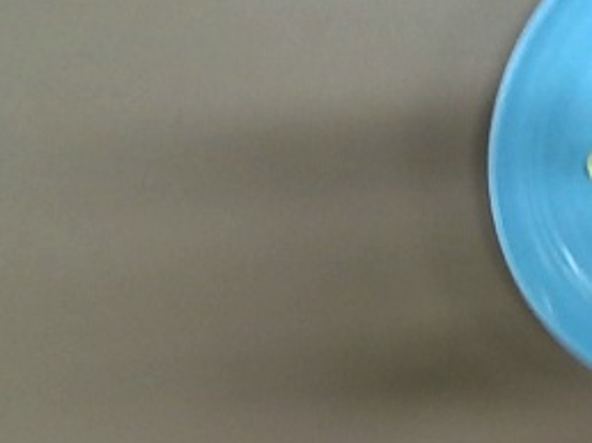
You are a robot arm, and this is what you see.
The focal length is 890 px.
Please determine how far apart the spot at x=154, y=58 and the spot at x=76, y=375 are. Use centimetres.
14.5 centimetres
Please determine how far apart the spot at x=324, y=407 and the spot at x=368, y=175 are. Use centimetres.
10.6 centimetres
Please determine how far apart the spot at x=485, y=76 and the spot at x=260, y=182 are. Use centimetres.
9.9 centimetres
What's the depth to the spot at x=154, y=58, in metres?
0.368 metres
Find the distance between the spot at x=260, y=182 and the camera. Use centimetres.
37.1 centimetres
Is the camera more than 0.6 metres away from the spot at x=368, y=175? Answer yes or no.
no
